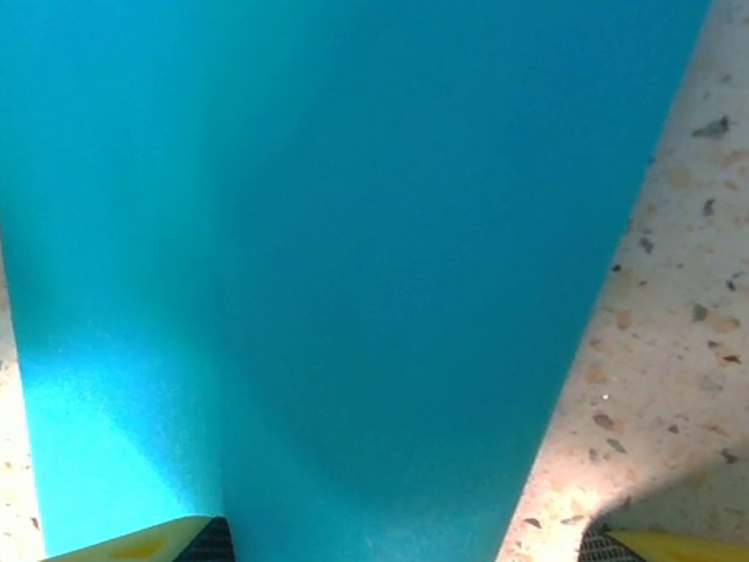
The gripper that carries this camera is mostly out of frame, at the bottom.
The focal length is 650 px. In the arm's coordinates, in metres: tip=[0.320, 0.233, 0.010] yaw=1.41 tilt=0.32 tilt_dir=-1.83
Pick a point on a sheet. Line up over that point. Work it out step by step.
Sheet: pixel (337, 233)
Where the gripper would land: (421, 533)
Error right in the picture: about -0.009 m
Error up in the picture: about 0.046 m
Picture right, in the arm's axes = (cos(yaw), sin(yaw)) = (cos(1.41), sin(1.41)) = (0.160, 0.987)
Picture up, in the arm's axes = (-sin(yaw), cos(yaw)) = (-0.987, 0.160)
Move = error right * picture right + error up * picture up = -0.009 * (0.160, 0.987) + 0.046 * (-0.987, 0.160) = (-0.047, -0.002) m
New position = tip + move = (0.320, 0.233) + (-0.047, -0.002) = (0.273, 0.231) m
Length of the move = sqrt((-0.047)^2 + (-0.002)^2) = 0.047 m
Already lined up (within 0.02 m)? 0.047 >= 0.02, so no
